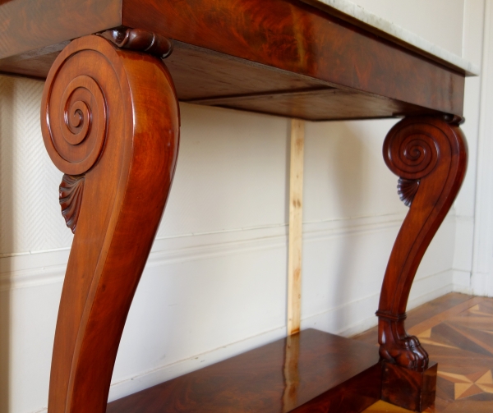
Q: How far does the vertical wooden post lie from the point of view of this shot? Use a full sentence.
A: In camera coordinates, the vertical wooden post has a depth of 2.26 meters.
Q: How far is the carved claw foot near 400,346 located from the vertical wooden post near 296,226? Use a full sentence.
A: In the real scene, the carved claw foot near 400,346 and the vertical wooden post near 296,226 are separated by 0.47 meters, point to point.
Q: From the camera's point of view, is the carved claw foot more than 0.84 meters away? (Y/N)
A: Y
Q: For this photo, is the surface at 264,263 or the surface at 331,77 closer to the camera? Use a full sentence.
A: Between the surface at 264,263 and the surface at 331,77, the one closer to the camera is the surface at 331,77.
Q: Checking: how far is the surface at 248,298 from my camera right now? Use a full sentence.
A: From the lens, the surface at 248,298 is about 2.16 meters away.
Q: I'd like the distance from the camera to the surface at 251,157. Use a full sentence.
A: The camera sees the surface at 251,157 at a depth of 2.15 meters.
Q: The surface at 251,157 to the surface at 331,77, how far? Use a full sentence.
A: A string stretched from the surface at 251,157 to the surface at 331,77 would measure 0.67 meters.
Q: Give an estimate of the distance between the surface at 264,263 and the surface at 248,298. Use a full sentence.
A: distance from the surface at 264,263 to the surface at 248,298 is roughly 0.11 meters
